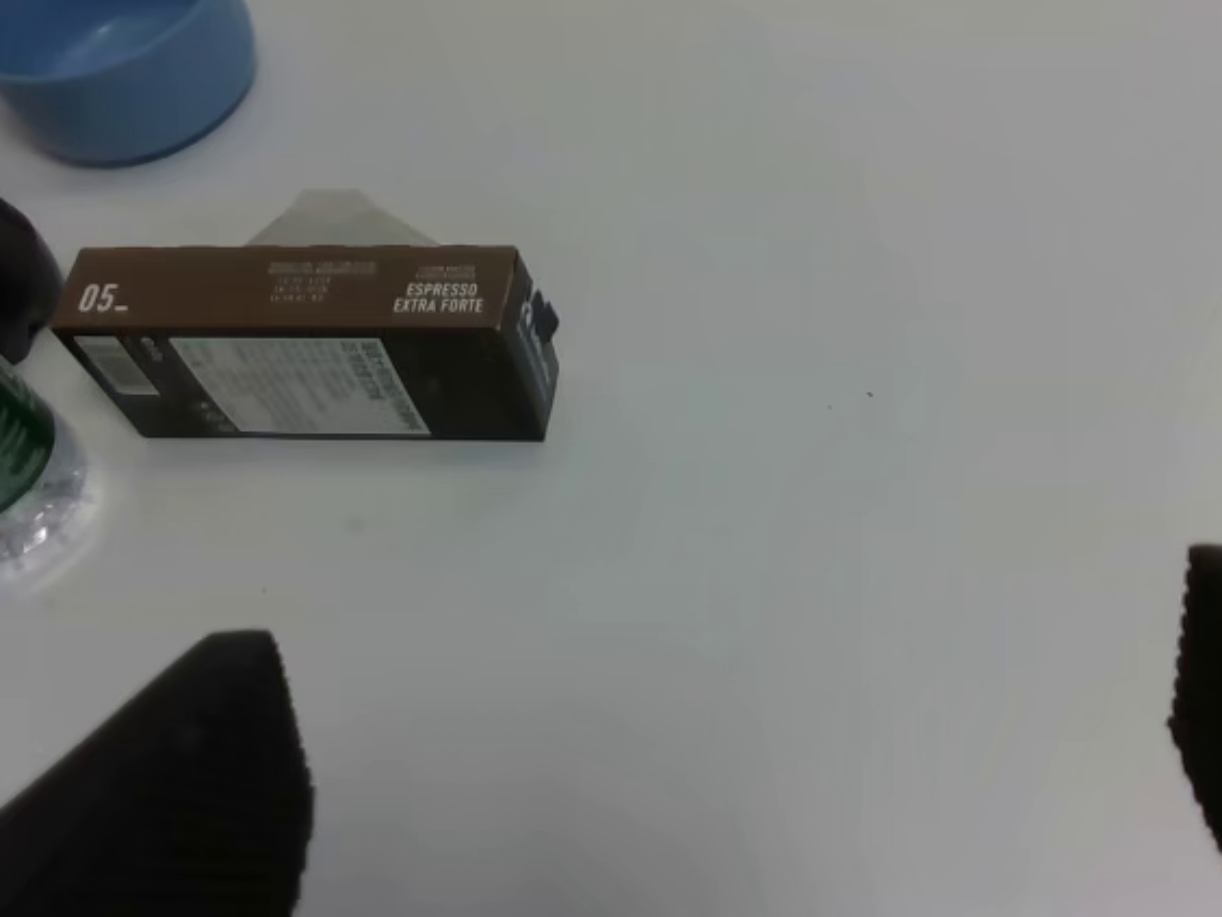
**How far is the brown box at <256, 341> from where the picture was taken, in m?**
0.408

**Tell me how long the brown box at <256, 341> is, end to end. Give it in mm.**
150

